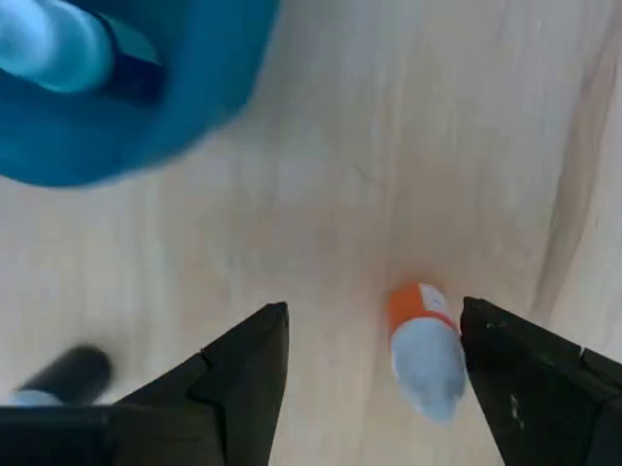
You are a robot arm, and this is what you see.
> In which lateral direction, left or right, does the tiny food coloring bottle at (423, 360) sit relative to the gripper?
right
